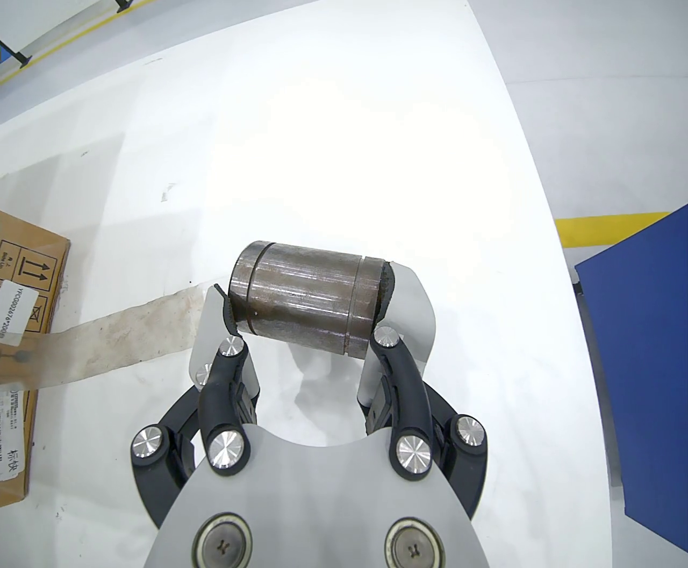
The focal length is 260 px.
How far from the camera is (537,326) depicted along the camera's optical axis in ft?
0.47

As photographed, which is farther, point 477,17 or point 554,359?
point 477,17

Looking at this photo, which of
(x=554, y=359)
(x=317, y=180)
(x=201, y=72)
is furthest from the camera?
(x=201, y=72)

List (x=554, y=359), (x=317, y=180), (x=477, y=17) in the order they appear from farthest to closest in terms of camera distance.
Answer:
1. (x=477, y=17)
2. (x=317, y=180)
3. (x=554, y=359)

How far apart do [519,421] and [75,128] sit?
1.733 feet

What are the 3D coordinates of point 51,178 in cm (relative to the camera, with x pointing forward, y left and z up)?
(29.4, 32.0, 12.2)

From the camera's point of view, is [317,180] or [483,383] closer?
[483,383]

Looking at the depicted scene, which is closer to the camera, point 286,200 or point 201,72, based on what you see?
point 286,200

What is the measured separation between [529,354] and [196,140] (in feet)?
1.05

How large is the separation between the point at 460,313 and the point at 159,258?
239 millimetres

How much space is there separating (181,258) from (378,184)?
0.17 meters

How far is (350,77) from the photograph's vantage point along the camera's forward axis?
0.23 m

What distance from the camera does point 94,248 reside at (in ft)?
0.81

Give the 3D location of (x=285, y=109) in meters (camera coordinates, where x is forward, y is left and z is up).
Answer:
(0.234, 0.035, 0.158)

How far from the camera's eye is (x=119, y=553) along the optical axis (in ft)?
0.55

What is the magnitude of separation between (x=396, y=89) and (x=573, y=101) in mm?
1169

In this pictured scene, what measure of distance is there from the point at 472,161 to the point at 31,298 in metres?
0.40

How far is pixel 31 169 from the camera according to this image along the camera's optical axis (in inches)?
12.26

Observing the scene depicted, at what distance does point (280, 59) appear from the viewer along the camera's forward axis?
0.25 m

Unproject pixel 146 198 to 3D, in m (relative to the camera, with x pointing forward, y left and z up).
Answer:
(0.247, 0.169, 0.079)

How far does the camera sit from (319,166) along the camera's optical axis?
0.21 m

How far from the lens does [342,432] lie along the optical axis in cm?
15.6

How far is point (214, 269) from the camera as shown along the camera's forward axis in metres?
0.21
